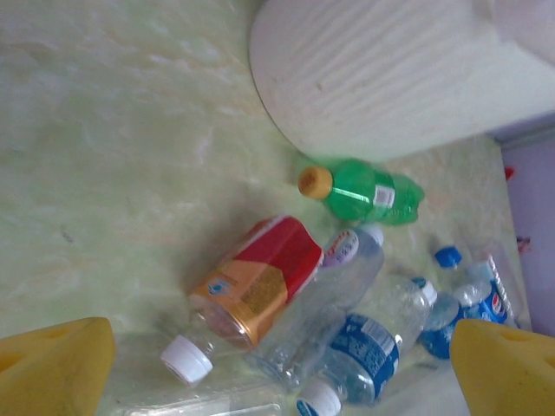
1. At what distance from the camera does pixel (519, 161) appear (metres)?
Roughly 0.794 metres.
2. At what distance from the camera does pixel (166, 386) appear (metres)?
Roughly 0.231 metres.
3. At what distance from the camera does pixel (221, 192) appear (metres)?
Roughly 0.292 metres.
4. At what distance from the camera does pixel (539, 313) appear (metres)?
Roughly 0.703 metres.
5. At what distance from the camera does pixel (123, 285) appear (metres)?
Roughly 0.229 metres.
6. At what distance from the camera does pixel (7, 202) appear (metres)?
Roughly 0.200 metres.
